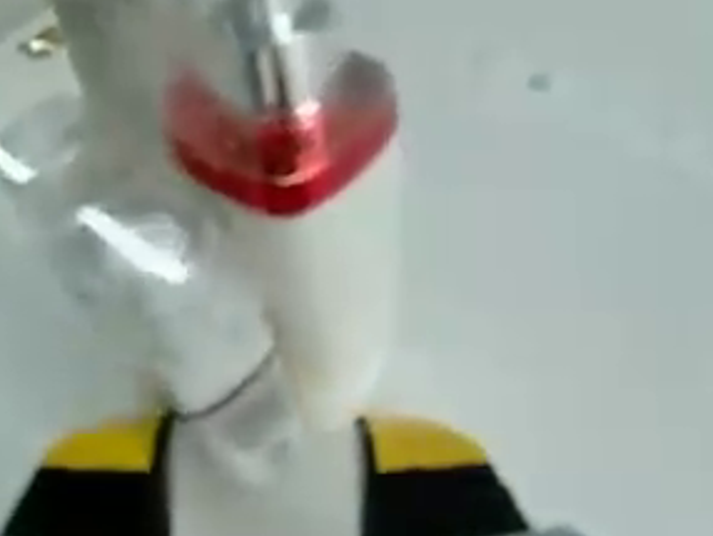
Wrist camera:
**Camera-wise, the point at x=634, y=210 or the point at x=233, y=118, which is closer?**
The point at x=233, y=118.

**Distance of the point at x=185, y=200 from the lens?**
Around 9.4 cm.

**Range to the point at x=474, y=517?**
Around 7.6 cm.

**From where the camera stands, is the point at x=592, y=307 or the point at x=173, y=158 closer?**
The point at x=173, y=158.

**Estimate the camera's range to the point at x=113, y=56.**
Around 9.3 cm.

